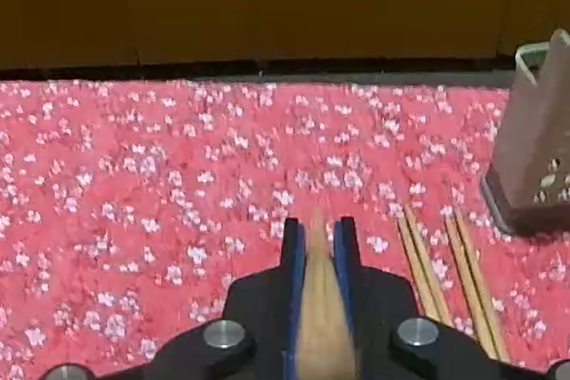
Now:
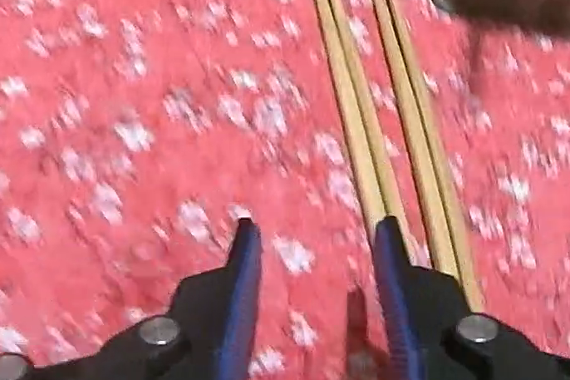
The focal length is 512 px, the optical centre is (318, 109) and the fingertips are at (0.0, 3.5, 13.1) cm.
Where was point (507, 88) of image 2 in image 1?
[558, 294]
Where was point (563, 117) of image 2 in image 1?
out of view
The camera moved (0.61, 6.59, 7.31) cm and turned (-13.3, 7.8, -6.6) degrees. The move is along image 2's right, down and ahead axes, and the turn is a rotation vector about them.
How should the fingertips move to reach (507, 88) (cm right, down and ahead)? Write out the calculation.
In image 1: (558, 294)
Lens distortion: too large to triangulate
Depth by eye: about 22.3 cm
Right of the camera: about 8.6 cm
Down from the camera: about -0.9 cm
From the fingertips = (right, down, depth) - fingertips = (8.6, -0.9, 22.3) - (0.0, 3.5, 13.1) = (8.6, -4.4, 9.2) cm
Would closing now pinch that exact spot? no
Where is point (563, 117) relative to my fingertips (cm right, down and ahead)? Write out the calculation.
In image 1: out of view, so can't triangulate
Depth by eye: about 21.8 cm
Right of the camera: about 11.4 cm
Down from the camera: about 0.4 cm
From the fingertips = (right, down, depth) - fingertips = (11.4, 0.4, 21.8) - (0.0, 3.5, 13.1) = (11.4, -3.1, 8.7) cm
Would closing now pinch that exact spot? no
